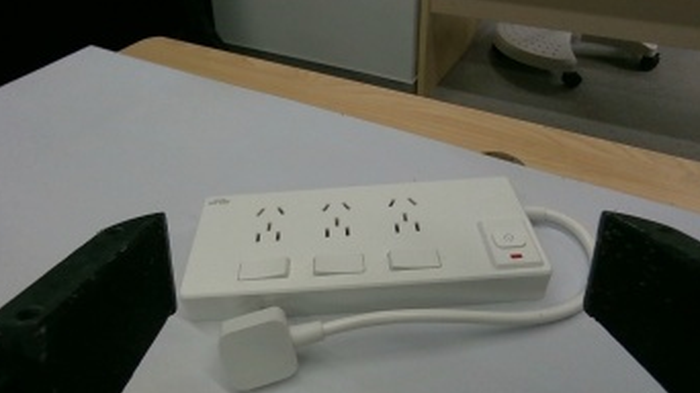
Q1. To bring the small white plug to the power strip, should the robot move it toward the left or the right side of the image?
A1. right

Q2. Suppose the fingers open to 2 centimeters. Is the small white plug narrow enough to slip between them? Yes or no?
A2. No.

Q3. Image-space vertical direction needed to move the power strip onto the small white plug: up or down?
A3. down

